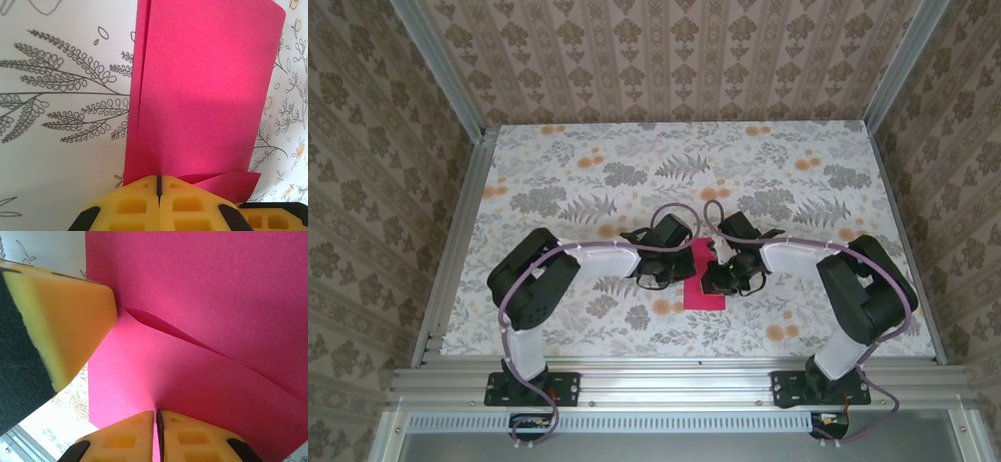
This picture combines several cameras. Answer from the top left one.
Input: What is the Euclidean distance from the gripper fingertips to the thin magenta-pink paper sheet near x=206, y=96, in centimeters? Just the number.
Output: 5.1
